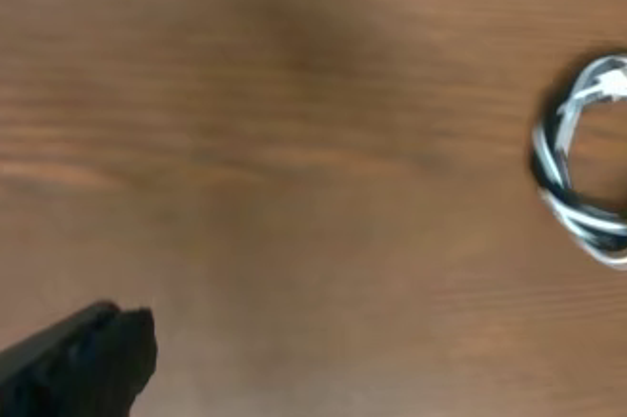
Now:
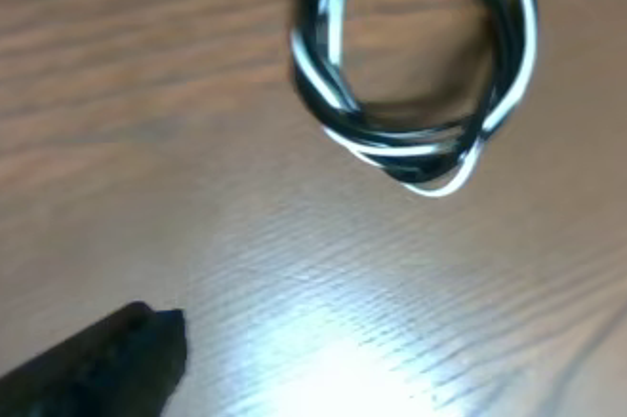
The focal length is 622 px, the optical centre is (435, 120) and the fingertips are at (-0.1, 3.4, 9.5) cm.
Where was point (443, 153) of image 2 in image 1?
out of view
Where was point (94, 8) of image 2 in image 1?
[416, 78]
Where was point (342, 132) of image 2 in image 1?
[557, 198]
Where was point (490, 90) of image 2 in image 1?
out of view
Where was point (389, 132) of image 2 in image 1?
[591, 208]
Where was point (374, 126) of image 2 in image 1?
[580, 202]
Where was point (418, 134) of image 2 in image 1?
[611, 214]
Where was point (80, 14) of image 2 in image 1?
[408, 78]
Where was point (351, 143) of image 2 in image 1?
[562, 208]
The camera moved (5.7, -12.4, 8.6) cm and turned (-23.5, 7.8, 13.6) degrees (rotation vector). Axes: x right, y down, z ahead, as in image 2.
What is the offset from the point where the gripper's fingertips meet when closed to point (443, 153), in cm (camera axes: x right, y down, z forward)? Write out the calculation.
Match in image 1: out of view, so can't triangulate
Estimated depth ≈ 28.4 cm
Right of the camera = (x - centre x) * depth / focal length = (443 - 435) * 28.4 / 622 = 0.4 cm
Down from the camera = (y - centre y) * depth / focal length = (153 - 120) * 28.4 / 622 = 1.5 cm
Offset = (right, down, depth) - fingertips = (0.4, 1.5, 28.4) - (-0.1, 3.4, 9.5) = (0.5, -1.9, 18.9) cm
Would the fingertips close on that exact spot? no
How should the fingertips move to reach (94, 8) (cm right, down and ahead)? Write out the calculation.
Match in image 1: (416, 78)
Lens distortion: small
Corrected for the turn = (416, 78) rotated by (23.5, -7.8, -13.6) degrees = (278, -185)
Shift in y = -185 - 8 = -193 px
Pixels from centre = -185 - 120 = -305 px
Depth = (focal length * move down - pixels from centre * move ahead) / shift = (622 * (-12.4) - (-305) * 8.6) / (-193) = (-7712.8 - (-2623)) / (-193) = -5089.8 / (-193) = 26.4 cm
Right of the camera = (x - centre x) * depth / focal length = (94 - 435) * 26.4 / 622 = -14.5 cm
Down from the camera = (y - centre y) * depth / focal length = (8 - 120) * 26.4 / 622 = -4.8 cm
Offset = (right, down, depth) - fingertips = (-14.5, -4.8, 26.4) - (-0.1, 3.4, 9.5) = (-14.4, -8.2, 16.9) cm
Would the fingertips close on that exact spot? no
